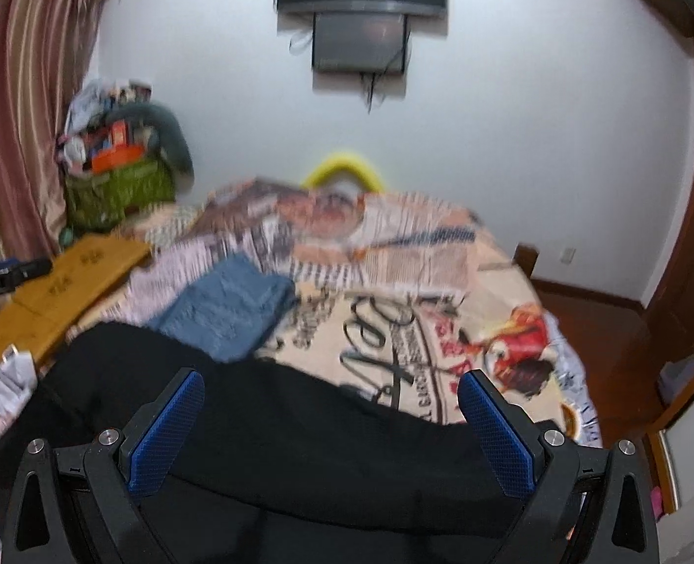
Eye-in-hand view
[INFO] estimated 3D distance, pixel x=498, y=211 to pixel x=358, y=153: 73.6cm
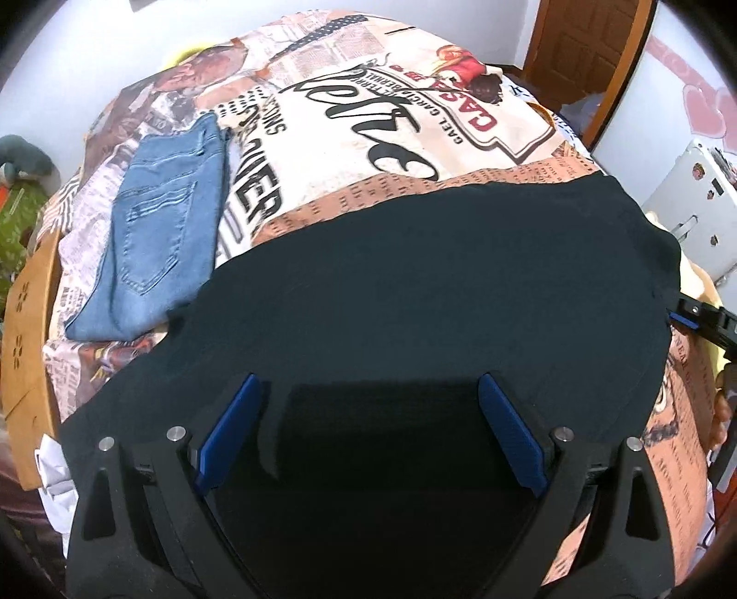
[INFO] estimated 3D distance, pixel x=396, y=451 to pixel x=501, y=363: 5.7cm
